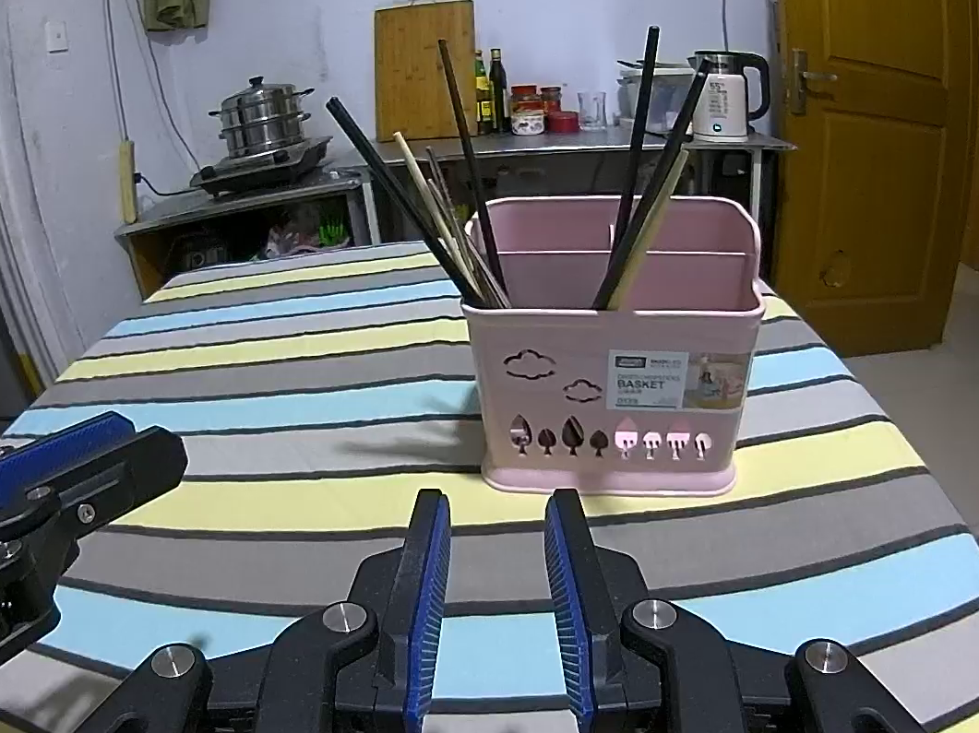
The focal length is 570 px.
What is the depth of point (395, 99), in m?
1.560
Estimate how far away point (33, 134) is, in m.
0.936
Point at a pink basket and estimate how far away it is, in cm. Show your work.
Pixel: (626, 402)
Edges: (471, 344), (753, 347)
Size in pixels = √((753 - 471)² + (347 - 344)²) = 282 px
Actual size ≈ 13.4 cm
Distance from the camera = focal length × actual size / size in pixels = 570 × 13.4 / 282 = 27.1 cm
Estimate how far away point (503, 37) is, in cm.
150.3
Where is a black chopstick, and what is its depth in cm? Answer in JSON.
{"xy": [498, 269], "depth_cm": 29.1}
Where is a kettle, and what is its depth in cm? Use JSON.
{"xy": [724, 119], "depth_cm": 120.5}
